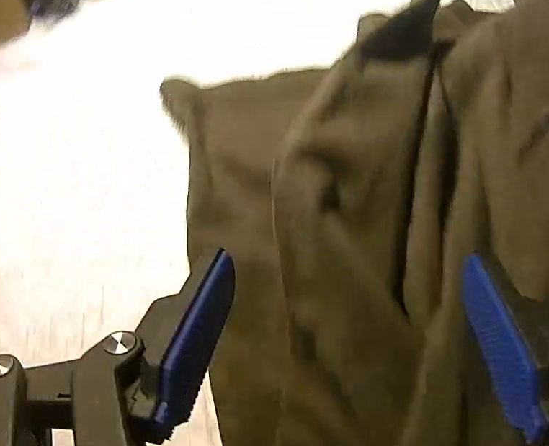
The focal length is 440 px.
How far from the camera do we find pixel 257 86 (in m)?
0.246

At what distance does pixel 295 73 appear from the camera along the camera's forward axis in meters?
0.249

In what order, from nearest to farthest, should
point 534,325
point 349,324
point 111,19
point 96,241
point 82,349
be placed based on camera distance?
point 534,325
point 349,324
point 82,349
point 96,241
point 111,19

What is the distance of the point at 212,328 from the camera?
103mm

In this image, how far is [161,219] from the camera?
0.212 meters

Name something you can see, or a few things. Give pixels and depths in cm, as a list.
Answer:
- olive garment (426, 207): 17.0 cm

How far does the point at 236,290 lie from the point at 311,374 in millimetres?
48

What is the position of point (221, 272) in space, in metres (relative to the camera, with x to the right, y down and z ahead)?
(-0.013, 0.013, 0.111)

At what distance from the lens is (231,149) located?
0.728 feet

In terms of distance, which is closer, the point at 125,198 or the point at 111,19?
the point at 125,198

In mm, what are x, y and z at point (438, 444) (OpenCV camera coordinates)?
(53, 80, 134)

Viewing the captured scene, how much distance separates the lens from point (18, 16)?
0.909 ft

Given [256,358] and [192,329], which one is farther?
[256,358]

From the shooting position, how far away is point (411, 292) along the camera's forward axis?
162 millimetres

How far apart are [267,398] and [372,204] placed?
0.089 m

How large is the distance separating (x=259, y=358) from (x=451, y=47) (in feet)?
0.544

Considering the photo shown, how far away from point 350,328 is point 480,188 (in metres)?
0.077

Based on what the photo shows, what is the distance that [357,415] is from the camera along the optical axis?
15.2cm
